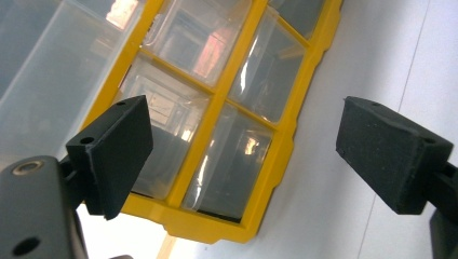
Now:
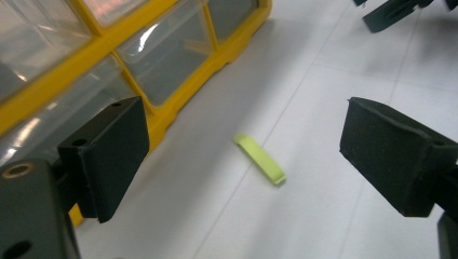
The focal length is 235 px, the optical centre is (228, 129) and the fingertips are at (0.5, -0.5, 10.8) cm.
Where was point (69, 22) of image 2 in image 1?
[194, 94]
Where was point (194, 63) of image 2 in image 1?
[294, 67]
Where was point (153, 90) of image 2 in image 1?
[268, 110]
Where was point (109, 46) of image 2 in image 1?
[222, 97]
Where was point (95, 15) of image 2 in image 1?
[205, 81]
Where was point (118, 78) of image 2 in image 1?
[238, 114]
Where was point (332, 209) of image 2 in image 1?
out of view
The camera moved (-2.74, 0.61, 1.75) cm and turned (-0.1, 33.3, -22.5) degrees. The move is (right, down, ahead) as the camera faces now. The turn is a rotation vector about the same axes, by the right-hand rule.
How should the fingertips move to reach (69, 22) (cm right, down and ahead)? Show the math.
Same point in image 1: (194, 94)
Lens distortion: small
Without the rotation = (194, 94) rotated by (0.1, -33.3, 22.5) degrees = (49, 38)
Shift in x = 49 - 69 = -20 px
Pixels from centre = 49 - 228 = -179 px
Depth = (focal length · move right - pixels from centre · move ahead) / shift = (235 · (-2.74) - (-179) · 1.75) / (-20) = (-643.9 - (-313.25)) / (-20) = -330.65 / (-20) = 16.5 cm
Right of the camera ≈ -11.3 cm
Down from the camera ≈ -7.7 cm
From the fingertips = (right, down, depth) - fingertips = (-11.3, -7.7, 16.5) - (0.5, -0.5, 10.8) = (-11.8, -7.2, 5.7) cm
If I closed now, would that point be between the fingertips? no
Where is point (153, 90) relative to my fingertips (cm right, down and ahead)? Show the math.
Same point in image 1: (268, 110)
Lens distortion: small
Without the rotation = (268, 110) rotated by (0.1, -33.3, 22.5) degrees = (134, 98)
Shift in x = 134 - 153 = -19 px
Pixels from centre = 134 - 228 = -94 px
Depth = (focal length · move right - pixels from centre · move ahead) / shift = (235 · (-2.74) - (-94) · 1.75) / (-19) = (-643.9 - (-164.5)) / (-19) = -479.4 / (-19) = 25.2 cm
Right of the camera = (x - centre x) · depth / focal length = (153 - 228) · 25.2 / 235 = -8.0 cm
Down from the camera = (y - centre y) · depth / focal length = (90 - 129) · 25.2 / 235 = -4.2 cm
From the fingertips = (right, down, depth) - fingertips = (-8.0, -4.2, 25.2) - (0.5, -0.5, 10.8) = (-8.5, -3.7, 14.4) cm
If I closed now, would that point be between the fingertips? no
